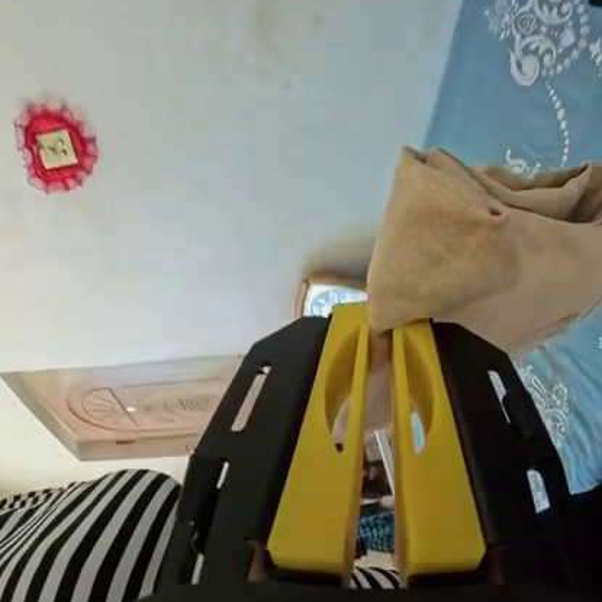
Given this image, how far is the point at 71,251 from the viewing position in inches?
52.76

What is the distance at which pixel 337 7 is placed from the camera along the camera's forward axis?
91.1 cm

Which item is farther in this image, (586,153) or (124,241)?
(124,241)

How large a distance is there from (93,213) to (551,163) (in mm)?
1296

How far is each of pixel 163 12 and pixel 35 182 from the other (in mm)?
625

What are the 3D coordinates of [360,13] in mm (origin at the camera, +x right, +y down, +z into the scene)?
(125, -757, 925)

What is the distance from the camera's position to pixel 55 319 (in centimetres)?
156.5

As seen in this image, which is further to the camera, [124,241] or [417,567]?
[124,241]

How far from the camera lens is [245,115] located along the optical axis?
1.114 metres

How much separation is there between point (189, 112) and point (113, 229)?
19.09 inches

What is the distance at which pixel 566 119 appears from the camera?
2.033ft

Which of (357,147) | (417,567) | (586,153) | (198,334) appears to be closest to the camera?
(417,567)

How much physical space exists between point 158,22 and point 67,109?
340 mm

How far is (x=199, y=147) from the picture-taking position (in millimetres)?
1166

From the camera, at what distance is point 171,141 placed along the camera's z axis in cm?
113.1

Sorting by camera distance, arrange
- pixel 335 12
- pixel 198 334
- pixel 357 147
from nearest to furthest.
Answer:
pixel 335 12, pixel 357 147, pixel 198 334

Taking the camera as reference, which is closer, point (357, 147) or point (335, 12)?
point (335, 12)

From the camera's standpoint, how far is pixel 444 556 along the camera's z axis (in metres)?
0.056

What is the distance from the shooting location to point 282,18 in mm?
918

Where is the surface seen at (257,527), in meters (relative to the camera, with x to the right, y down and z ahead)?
(-0.009, 0.038, 0.063)

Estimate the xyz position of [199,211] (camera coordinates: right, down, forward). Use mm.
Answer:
(-341, -296, 1337)

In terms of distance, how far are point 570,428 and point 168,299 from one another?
4.771ft

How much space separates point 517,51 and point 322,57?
20.16 inches
